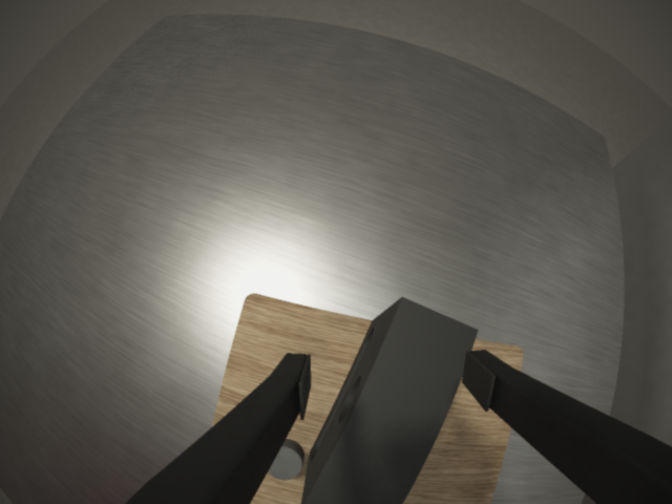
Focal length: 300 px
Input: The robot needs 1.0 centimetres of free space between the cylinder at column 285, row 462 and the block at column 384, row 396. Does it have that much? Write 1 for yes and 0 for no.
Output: 0
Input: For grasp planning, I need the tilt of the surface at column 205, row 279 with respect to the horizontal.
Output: around 0 deg
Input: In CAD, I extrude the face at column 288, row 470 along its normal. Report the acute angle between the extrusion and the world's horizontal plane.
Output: around 90 deg
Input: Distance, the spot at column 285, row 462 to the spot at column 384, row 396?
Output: around 15.7 centimetres
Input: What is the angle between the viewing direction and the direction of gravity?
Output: around 20 deg
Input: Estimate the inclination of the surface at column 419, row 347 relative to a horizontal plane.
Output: around 0 deg
